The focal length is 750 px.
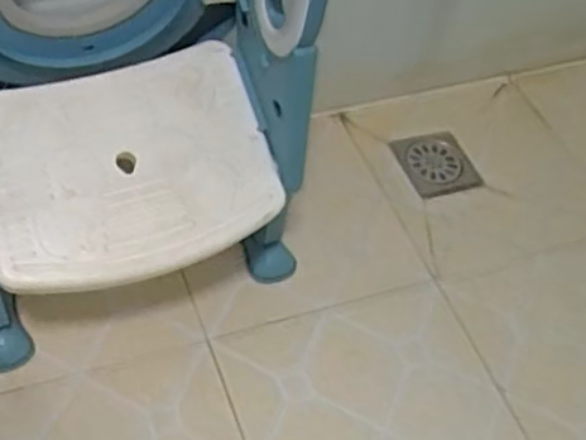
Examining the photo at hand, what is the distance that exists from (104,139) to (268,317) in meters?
0.296

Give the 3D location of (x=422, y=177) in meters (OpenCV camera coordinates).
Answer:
(0.175, -0.058, 1.058)

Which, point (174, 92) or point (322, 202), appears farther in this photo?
point (322, 202)

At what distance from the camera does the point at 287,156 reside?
2.553 feet

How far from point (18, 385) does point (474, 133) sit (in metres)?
0.712

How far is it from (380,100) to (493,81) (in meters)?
0.187

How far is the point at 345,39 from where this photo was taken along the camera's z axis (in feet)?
3.401

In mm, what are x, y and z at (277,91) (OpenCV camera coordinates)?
(-16, -125, 736)

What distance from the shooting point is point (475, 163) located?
1.086m

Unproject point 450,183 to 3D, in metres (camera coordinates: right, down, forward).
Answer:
(0.212, -0.049, 1.062)

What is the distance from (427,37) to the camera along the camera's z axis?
106.9cm

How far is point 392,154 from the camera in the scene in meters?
1.077

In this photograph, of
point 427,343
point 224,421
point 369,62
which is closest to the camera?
point 224,421

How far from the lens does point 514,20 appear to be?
1.110 metres

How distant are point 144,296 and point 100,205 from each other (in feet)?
0.627

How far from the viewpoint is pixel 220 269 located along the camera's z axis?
0.918 metres

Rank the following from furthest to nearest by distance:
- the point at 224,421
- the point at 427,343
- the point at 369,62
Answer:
the point at 369,62, the point at 427,343, the point at 224,421

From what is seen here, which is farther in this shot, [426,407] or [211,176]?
[426,407]

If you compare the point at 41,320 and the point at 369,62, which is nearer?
the point at 41,320

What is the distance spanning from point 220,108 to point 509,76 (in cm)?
58.8

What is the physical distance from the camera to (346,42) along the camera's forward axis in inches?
41.03

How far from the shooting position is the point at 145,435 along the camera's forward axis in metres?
0.791

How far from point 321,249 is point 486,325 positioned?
0.215 metres
